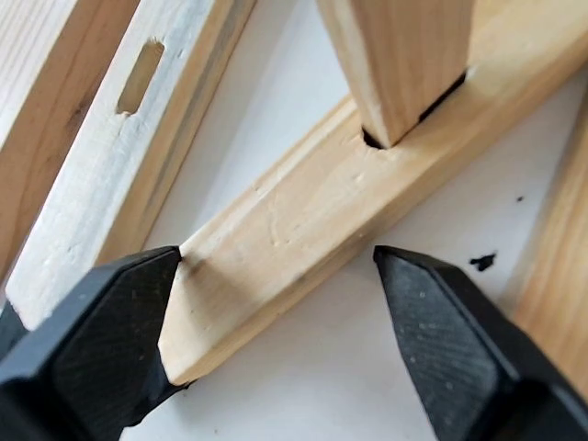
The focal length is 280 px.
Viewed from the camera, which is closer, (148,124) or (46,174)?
(148,124)

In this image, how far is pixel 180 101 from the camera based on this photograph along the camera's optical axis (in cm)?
11.3

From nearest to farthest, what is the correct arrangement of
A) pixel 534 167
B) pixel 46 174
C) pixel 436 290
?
pixel 436 290, pixel 534 167, pixel 46 174

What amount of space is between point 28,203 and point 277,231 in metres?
0.13

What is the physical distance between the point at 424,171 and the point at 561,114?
53mm

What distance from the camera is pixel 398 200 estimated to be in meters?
0.08

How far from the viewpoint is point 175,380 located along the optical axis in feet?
0.32

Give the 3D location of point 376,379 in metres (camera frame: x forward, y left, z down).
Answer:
(0.091, -0.030, 0.047)

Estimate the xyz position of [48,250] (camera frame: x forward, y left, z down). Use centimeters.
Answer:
(11.1, 9.4, 0.5)

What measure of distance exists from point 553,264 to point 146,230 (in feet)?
0.48

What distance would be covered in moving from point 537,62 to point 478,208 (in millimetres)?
40

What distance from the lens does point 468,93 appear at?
0.249 feet

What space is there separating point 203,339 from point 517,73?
11.9 centimetres

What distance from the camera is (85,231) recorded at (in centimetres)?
10.8

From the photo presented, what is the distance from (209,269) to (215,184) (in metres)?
0.04

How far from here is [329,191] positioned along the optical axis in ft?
0.28

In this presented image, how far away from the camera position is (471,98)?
2.97 inches

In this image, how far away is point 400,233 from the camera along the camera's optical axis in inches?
3.78

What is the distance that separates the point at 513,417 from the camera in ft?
0.16

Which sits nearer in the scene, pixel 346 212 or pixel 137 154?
pixel 346 212

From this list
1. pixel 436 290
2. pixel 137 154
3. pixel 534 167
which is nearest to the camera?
pixel 436 290

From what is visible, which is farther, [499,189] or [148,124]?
[148,124]

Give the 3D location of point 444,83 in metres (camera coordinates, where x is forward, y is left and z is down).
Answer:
(0.072, -0.041, -0.040)
